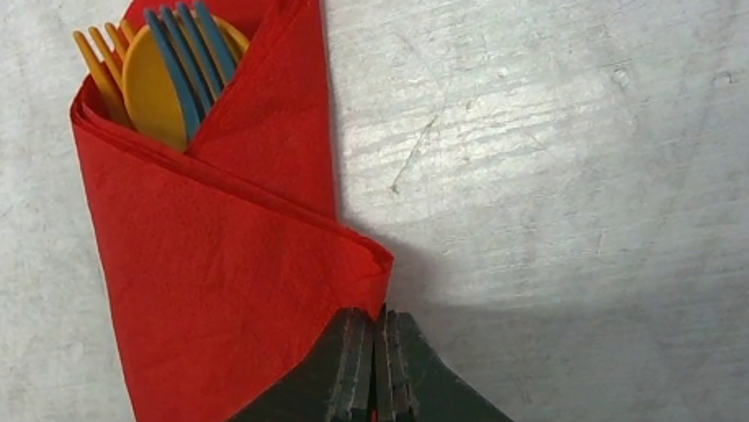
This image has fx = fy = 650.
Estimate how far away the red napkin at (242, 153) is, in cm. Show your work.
Physical size ≈ 6.6 cm
Opposite edges: (87, 195), (328, 130)
Apparent size = sqrt((328 - 87)^2 + (195 - 130)^2) = 250 px
Distance = focal length * physical size / apparent size = 650 * 6.6 / 250 = 17.2 cm
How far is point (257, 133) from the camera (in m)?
0.159
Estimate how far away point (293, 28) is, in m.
0.157
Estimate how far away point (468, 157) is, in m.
0.152
